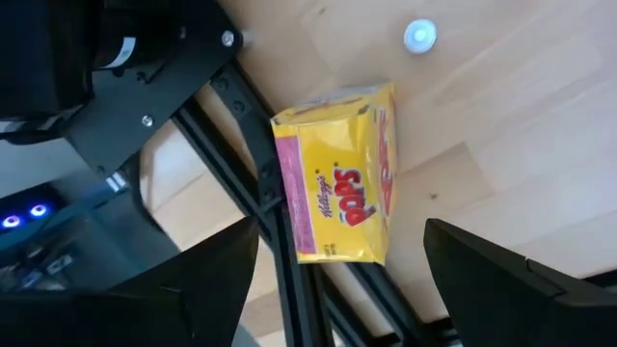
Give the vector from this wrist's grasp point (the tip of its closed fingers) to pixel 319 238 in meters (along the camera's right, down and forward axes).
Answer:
(-0.007, 0.008, 0.026)

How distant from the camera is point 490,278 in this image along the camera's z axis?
2.85 inches

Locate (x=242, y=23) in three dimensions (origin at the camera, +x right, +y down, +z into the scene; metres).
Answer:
(-0.052, -0.116, 0.236)

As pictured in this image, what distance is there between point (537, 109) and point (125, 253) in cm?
152.5

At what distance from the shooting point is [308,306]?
177mm

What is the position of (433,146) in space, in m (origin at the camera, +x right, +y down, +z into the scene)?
(0.090, -0.022, 0.230)

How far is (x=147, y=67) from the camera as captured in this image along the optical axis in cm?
23.6

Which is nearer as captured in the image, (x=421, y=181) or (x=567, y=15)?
(x=567, y=15)

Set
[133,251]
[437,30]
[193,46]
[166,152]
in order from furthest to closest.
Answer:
[133,251] → [166,152] → [193,46] → [437,30]

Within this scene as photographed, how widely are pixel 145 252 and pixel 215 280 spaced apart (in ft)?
4.76

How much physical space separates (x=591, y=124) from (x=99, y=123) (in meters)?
0.38

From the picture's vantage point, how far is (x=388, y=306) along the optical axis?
27.4cm

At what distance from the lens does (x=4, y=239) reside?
53.95 inches

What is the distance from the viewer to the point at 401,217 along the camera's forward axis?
257mm

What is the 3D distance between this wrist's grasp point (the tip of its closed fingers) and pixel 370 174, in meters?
0.03

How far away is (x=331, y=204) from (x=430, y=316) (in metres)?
0.22

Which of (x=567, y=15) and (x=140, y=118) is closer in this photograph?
(x=567, y=15)

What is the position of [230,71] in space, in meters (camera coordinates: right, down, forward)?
(-0.060, -0.078, 0.232)

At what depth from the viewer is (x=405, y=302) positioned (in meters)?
0.28

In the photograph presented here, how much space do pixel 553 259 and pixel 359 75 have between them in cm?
20.3

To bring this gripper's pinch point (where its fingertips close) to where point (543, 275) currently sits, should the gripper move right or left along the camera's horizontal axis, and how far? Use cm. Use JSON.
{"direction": "right", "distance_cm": 4.0}

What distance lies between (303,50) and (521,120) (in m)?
0.16

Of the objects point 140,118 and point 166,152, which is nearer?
point 140,118

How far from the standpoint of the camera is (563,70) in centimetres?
19.1

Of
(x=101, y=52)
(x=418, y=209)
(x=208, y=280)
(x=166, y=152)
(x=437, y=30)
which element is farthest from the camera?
(x=166, y=152)

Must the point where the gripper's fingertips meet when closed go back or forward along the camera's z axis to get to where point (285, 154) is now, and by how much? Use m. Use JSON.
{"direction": "forward", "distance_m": 0.020}

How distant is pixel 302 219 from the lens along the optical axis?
0.446ft
